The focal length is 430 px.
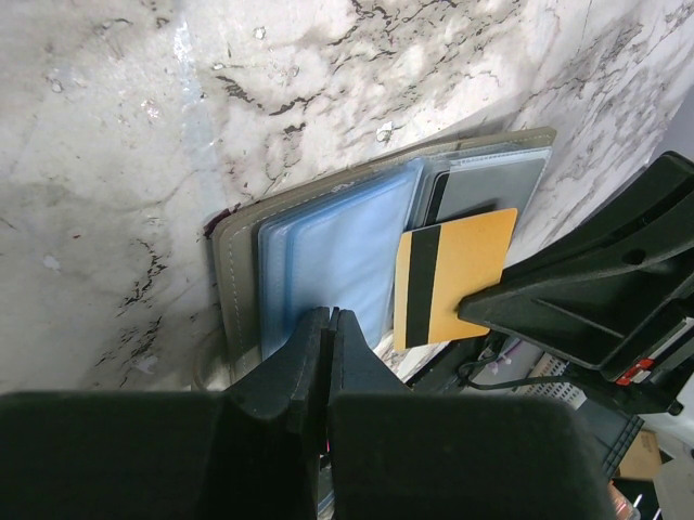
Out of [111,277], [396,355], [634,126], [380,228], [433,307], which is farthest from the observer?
[634,126]

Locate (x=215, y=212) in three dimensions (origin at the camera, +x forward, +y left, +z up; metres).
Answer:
(0.108, 0.035, 0.013)

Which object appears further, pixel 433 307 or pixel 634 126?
pixel 634 126

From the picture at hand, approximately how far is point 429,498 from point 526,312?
203 millimetres

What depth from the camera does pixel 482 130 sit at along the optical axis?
186mm

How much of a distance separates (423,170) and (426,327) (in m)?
0.096

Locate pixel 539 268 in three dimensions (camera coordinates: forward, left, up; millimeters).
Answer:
(208, -93, -1)

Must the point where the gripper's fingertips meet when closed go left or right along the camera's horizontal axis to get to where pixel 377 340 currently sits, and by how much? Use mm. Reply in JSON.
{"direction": "right", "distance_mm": 20}

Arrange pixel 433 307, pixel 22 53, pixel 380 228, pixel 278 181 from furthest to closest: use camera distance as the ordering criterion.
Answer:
1. pixel 433 307
2. pixel 380 228
3. pixel 278 181
4. pixel 22 53

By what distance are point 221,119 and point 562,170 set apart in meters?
0.279

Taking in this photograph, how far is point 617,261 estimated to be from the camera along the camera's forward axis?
7.44 inches

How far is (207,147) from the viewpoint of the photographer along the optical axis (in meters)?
0.097

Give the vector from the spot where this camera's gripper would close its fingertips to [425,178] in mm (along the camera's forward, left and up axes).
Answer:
(6, -34, 51)

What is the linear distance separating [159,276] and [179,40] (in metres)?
0.055

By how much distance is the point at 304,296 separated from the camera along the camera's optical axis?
0.139m

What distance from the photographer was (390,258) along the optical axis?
168 millimetres

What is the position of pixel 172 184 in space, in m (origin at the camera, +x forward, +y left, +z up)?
(0.096, 0.040, 0.018)

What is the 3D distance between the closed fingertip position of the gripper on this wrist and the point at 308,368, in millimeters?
59

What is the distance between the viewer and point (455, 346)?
0.368 metres

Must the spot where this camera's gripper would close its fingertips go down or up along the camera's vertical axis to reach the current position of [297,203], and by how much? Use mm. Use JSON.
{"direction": "up", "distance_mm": 37}

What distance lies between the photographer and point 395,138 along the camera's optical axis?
0.145 metres

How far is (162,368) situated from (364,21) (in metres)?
0.113

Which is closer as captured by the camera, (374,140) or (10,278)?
(10,278)

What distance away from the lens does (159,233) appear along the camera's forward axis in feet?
0.329

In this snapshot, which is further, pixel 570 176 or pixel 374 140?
pixel 570 176

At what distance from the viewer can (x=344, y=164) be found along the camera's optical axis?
133mm
